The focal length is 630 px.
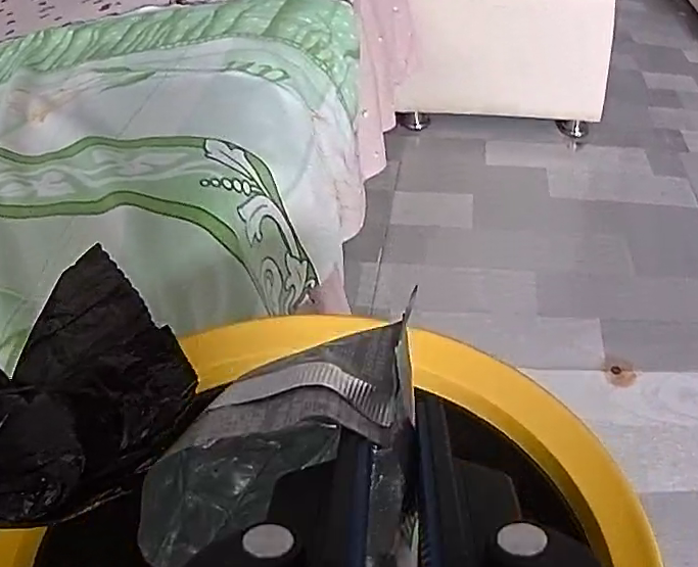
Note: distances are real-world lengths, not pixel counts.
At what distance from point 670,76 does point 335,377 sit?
171.2 centimetres

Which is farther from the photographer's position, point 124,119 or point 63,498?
point 124,119

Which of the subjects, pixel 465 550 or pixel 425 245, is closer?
pixel 465 550

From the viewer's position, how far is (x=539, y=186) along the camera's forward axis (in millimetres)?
1168

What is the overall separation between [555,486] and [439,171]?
40.67 inches

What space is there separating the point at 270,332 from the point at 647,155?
118.1 cm

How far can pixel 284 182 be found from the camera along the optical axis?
0.507 metres

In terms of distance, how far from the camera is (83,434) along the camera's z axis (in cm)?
15.7

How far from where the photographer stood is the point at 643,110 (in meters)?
1.350

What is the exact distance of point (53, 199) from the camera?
441 millimetres

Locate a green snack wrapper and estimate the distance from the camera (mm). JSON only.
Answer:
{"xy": [277, 432], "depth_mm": 104}

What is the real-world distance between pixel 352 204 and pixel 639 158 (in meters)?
0.797

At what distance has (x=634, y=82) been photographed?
145.6cm

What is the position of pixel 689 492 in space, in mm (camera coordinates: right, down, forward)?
(431, 274, 689)

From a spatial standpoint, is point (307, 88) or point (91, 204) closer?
point (91, 204)

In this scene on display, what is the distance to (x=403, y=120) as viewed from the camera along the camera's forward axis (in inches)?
53.53

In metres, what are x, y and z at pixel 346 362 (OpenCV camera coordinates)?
(0.000, 0.015, 0.123)

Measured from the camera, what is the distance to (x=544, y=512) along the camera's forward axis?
247mm
